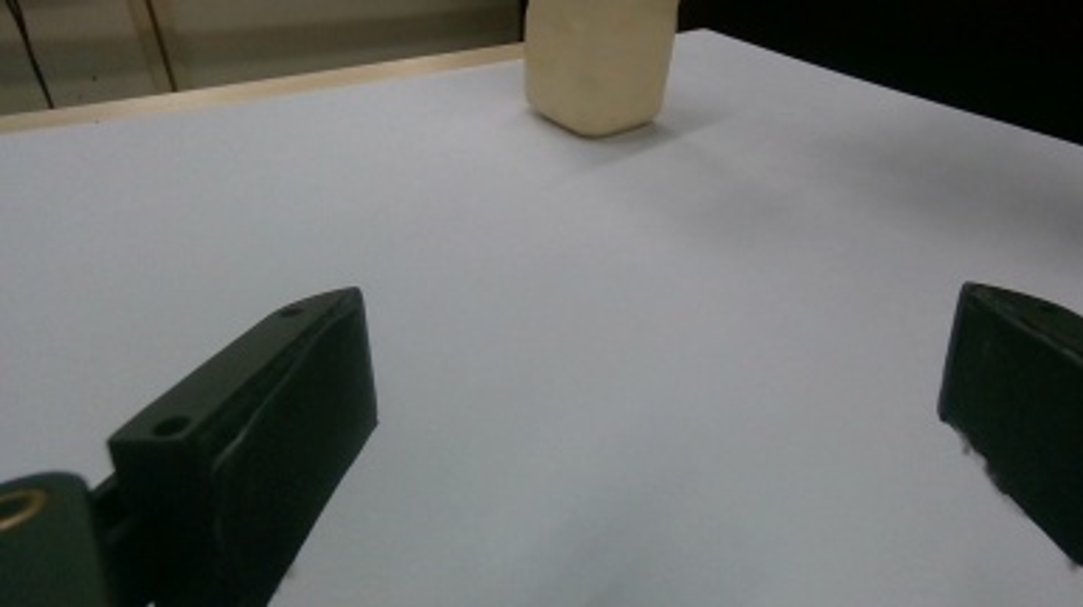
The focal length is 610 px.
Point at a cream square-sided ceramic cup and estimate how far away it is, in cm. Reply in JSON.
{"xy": [603, 9], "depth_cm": 36.6}
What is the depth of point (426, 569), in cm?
16.5
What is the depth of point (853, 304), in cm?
29.0
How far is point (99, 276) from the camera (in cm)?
24.8
